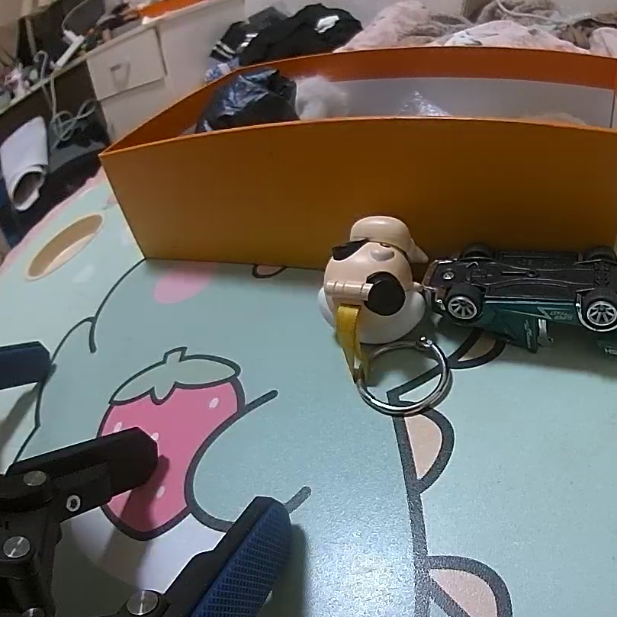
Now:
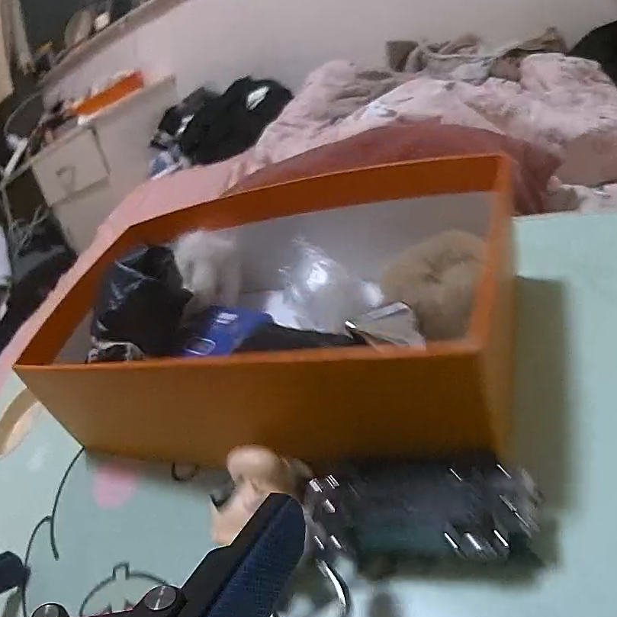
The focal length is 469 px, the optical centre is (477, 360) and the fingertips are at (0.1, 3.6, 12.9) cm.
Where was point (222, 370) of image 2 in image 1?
[365, 131]
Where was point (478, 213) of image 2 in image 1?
[592, 104]
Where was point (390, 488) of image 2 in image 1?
[514, 263]
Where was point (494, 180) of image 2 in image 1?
[613, 79]
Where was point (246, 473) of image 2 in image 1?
[373, 235]
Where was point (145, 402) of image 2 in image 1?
[259, 177]
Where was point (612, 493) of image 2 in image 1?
out of view
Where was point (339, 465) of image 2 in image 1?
[458, 251]
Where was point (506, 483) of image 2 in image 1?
out of view
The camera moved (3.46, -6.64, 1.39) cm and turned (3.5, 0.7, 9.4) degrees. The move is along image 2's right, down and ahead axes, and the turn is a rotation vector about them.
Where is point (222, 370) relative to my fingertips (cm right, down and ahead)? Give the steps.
Same point in image 1: (365, 131)
Lens distortion: too large to triangulate
Depth by eye ≈ 13.5 cm
Right of the camera ≈ -8.2 cm
Down from the camera ≈ 0.3 cm
From the fingertips = (right, down, depth) - fingertips = (-8.2, 0.3, 13.5) - (0.1, 3.6, 12.9) = (-8.3, -3.3, 0.6) cm
Between the fingers? no
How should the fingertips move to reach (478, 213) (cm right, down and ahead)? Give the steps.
Same point in image 1: (592, 104)
Lens distortion: too large to triangulate
Depth by eye ≈ 23.3 cm
Right of the camera ≈ 0.0 cm
Down from the camera ≈ -7.5 cm
From the fingertips = (right, down, depth) - fingertips = (0.0, -7.5, 23.3) - (0.1, 3.6, 12.9) = (-0.1, -11.1, 10.4) cm
Between the fingers? no
